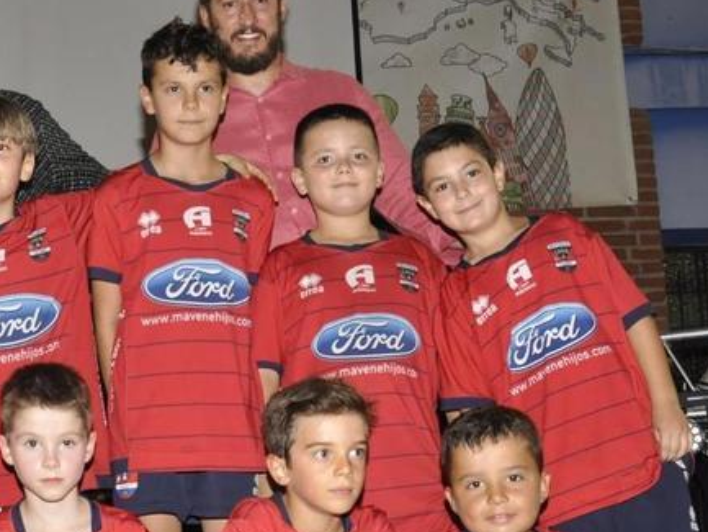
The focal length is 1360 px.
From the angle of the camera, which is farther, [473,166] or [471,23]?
[471,23]

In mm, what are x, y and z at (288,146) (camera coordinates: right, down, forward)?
(-193, -349, 3986)

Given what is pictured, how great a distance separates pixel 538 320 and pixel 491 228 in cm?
28

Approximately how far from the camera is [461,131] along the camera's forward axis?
144 inches

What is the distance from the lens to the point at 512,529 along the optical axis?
10.1 feet

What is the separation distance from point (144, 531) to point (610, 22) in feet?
17.3

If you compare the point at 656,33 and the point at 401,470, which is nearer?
the point at 401,470

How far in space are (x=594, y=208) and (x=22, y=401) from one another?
16.5ft

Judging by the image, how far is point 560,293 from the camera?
3.42 meters

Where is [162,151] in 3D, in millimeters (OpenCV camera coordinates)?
(-496, -297, 3503)

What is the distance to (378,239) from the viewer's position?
3586mm

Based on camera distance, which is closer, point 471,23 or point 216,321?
point 216,321

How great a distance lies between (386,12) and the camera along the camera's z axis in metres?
7.40

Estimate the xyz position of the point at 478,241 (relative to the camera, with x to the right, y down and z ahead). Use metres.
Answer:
(0.32, -0.06, 3.56)

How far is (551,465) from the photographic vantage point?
10.9 ft

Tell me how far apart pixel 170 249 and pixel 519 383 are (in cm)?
93

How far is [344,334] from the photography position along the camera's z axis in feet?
11.1

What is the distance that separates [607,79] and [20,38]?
3.16 m

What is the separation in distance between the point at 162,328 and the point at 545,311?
0.95 meters

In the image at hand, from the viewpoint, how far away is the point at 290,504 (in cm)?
307

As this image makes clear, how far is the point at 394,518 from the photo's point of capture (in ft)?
10.8
